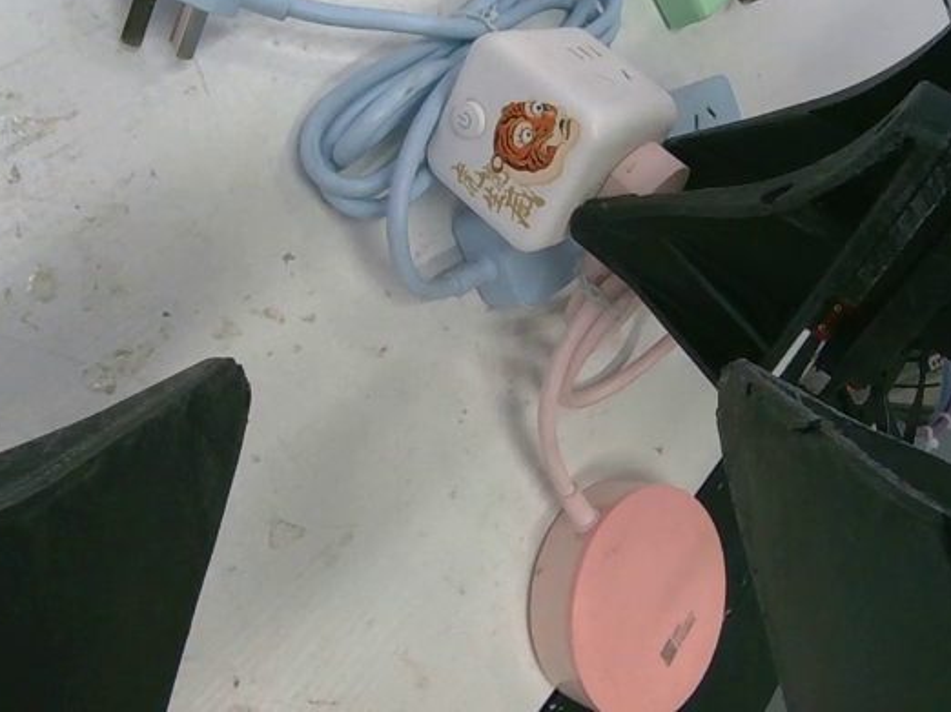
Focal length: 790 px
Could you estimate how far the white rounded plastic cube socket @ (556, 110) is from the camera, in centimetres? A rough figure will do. 25 cm
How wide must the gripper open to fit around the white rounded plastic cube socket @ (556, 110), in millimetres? 73 mm
